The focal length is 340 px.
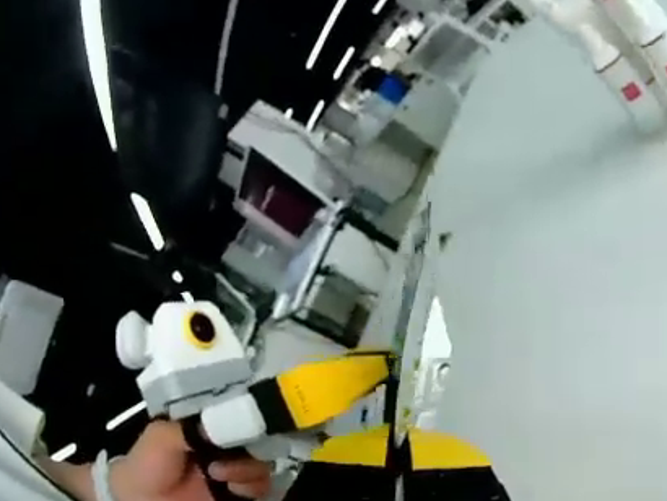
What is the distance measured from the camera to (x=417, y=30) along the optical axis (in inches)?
161.89

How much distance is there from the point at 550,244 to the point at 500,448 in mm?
180

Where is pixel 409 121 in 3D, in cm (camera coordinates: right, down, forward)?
(61.6, -112.5, 277.6)

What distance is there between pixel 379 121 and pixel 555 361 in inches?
123.97

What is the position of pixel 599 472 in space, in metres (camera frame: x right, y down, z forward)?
(0.137, 0.120, 0.114)

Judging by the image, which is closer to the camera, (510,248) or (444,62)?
(510,248)

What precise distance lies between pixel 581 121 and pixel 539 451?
0.35 m

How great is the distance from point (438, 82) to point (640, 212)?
1985mm

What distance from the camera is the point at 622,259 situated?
17.6cm

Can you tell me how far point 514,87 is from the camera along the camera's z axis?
55.2 cm

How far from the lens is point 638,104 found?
169 mm

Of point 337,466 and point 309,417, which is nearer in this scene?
point 337,466

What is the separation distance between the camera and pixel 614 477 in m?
0.10

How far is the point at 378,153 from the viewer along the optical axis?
3522 mm

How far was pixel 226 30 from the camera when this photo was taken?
107.73 inches

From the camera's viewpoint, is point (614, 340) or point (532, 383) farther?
point (532, 383)

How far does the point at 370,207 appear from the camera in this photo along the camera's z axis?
408.2 centimetres

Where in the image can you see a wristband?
(101, 483)
